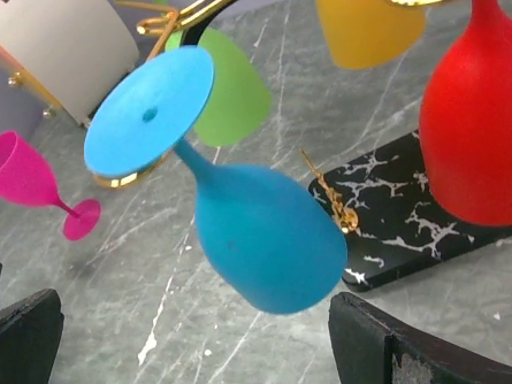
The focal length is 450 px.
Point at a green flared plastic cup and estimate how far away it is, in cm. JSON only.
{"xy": [238, 108], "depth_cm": 41.4}
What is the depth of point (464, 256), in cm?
39.4
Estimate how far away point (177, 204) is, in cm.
61.4
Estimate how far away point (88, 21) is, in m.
0.681
